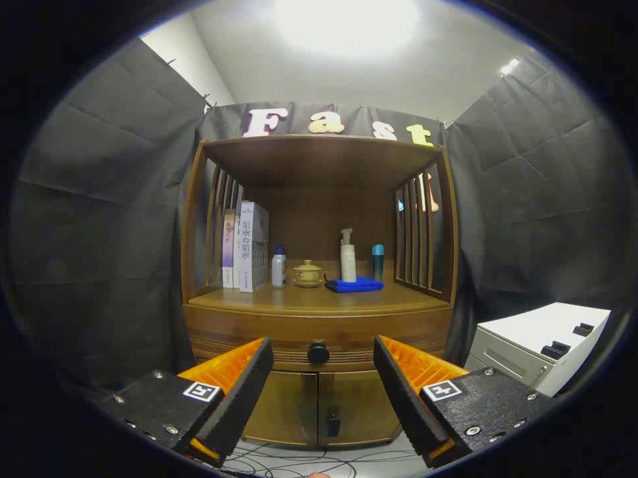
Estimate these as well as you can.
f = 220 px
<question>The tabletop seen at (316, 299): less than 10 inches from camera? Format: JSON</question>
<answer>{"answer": false}</answer>
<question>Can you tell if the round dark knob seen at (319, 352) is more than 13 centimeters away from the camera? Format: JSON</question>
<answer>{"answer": true}</answer>
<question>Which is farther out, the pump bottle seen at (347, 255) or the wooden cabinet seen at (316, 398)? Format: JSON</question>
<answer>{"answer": "pump bottle"}</answer>
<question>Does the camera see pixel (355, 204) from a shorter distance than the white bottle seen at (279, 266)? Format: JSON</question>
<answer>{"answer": false}</answer>
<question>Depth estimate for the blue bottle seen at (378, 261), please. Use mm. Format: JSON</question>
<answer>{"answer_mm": 638}</answer>
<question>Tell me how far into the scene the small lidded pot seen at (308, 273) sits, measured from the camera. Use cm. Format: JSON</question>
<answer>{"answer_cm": 60}</answer>
